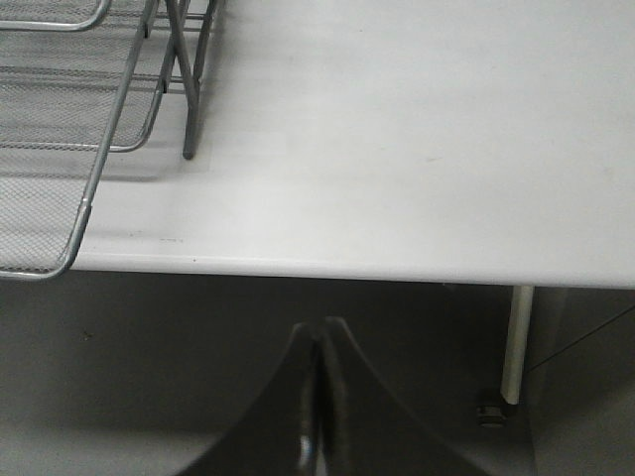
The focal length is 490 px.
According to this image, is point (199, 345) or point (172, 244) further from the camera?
point (199, 345)

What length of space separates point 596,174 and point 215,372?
0.908m

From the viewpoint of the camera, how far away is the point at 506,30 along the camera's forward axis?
579mm

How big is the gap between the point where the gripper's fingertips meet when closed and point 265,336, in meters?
1.081

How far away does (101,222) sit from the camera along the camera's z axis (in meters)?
0.446

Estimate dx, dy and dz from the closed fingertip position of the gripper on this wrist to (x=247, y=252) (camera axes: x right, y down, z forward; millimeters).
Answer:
(-62, -9, 317)

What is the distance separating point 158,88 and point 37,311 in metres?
0.995

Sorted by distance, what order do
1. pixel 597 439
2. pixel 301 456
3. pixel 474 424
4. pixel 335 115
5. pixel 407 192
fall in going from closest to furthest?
1. pixel 301 456
2. pixel 407 192
3. pixel 335 115
4. pixel 597 439
5. pixel 474 424

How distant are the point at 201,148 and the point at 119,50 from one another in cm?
17.0

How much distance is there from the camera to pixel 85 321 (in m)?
1.185

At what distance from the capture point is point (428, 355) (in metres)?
1.146

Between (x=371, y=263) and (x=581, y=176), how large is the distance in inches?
9.05

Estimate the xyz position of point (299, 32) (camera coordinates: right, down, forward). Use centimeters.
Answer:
(-1.8, -22.7, 57.3)

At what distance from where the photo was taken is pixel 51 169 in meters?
0.474

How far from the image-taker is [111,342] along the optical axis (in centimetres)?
116.2

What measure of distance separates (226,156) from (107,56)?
7.64 inches

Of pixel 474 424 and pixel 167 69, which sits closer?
pixel 167 69

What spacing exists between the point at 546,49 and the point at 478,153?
0.594 feet

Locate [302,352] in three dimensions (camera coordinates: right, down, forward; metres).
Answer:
(-0.002, 0.025, 0.096)

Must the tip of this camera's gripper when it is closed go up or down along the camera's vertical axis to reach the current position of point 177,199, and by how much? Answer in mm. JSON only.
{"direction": "up", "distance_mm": 57}

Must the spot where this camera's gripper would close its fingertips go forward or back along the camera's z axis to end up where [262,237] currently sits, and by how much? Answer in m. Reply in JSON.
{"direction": "forward", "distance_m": 0.324}

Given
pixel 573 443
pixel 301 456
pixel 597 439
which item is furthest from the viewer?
pixel 573 443

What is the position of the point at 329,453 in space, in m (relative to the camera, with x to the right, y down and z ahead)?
(0.003, 0.041, 0.088)

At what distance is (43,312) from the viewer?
3.929 ft

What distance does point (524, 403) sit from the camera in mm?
1001

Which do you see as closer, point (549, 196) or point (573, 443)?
point (549, 196)

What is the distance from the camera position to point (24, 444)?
41.53 inches
